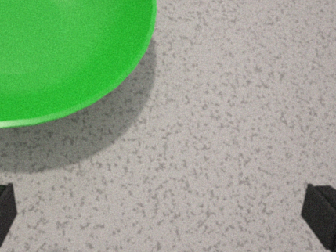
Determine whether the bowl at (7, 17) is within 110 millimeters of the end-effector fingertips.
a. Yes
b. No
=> b
